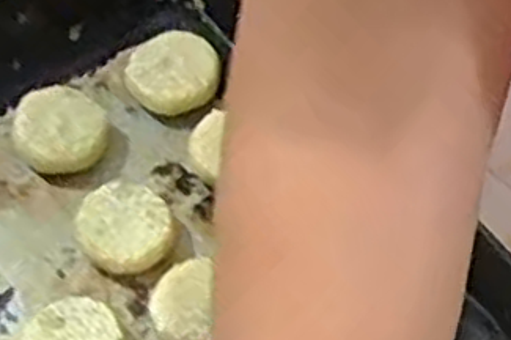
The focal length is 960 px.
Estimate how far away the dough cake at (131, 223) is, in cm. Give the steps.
Endpoints: (74, 228), (175, 228)
Actual span ~ 6.2 cm
Span in the image = 175 - 74 = 101 px
Depth = focal length * actual span / span in the image = 960 * 6.2 / 101 = 58.9 cm
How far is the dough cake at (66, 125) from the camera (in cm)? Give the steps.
Endpoints: (10, 131), (110, 131)
Actual span ~ 6.2 cm
Span in the image = 110 - 10 = 100 px
Depth = focal length * actual span / span in the image = 960 * 6.2 / 100 = 59.5 cm
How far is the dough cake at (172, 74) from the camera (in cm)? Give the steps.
Endpoints: (123, 74), (221, 74)
Actual span ~ 6.5 cm
Span in the image = 221 - 123 = 98 px
Depth = focal length * actual span / span in the image = 960 * 6.5 / 98 = 63.7 cm
